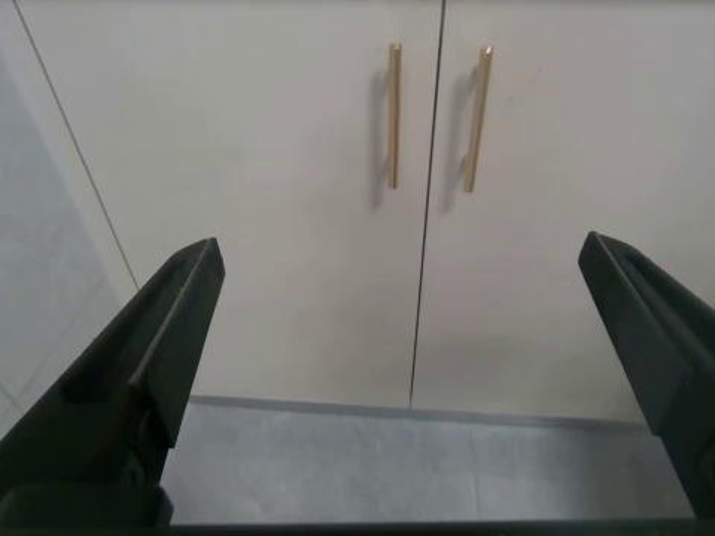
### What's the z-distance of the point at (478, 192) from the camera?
approx. 51.4 cm

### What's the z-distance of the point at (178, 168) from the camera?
approx. 53.3 cm

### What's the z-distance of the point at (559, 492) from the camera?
approx. 78.2 cm

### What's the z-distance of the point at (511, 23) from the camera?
approx. 40.3 cm

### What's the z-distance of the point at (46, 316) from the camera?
approx. 55.0 cm

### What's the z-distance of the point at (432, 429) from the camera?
approx. 87.1 cm

